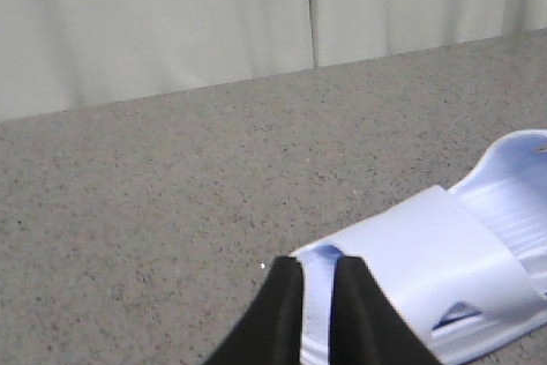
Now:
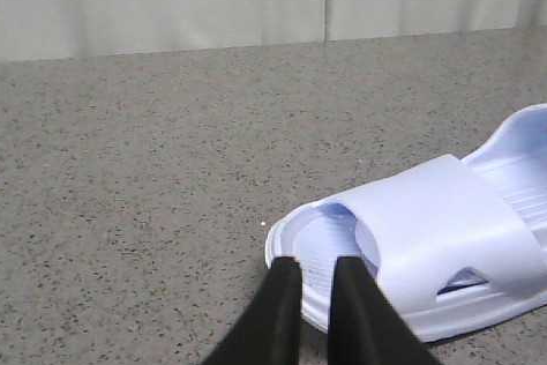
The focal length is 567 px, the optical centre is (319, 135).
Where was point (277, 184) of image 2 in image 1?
[274, 223]
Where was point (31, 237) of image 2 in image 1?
[38, 300]
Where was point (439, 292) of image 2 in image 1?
[434, 328]
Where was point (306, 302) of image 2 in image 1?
[307, 350]
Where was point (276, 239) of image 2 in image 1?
hidden
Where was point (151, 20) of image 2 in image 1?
[142, 65]
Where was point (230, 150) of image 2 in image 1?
[226, 192]
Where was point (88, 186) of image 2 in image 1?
[90, 242]
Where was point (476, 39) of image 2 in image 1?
[463, 52]
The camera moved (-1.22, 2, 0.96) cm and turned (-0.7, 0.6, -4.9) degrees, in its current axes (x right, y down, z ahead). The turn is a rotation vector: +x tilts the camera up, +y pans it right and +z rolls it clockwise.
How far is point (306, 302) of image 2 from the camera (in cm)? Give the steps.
Match in image 1: (307, 350)
Lens distortion: small
With the camera's turn undone = (307, 350) rotated by (0.7, -0.6, 4.9) degrees = (283, 340)
Disparity in y = 340 - 302 = 38 px
Pixels from centre = 340 - 135 = 205 px
Depth = (focal length * move down - pixels from centre * move ahead) / disparity = (567 * 2 - 205 * 0.96) / 38 = (1134 - 196.8) / 38 = 937.2 / 38 = 24.7 cm
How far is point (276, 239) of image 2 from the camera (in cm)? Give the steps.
Match in image 1: hidden, so can't triangulate
Estimated depth: about 28.0 cm
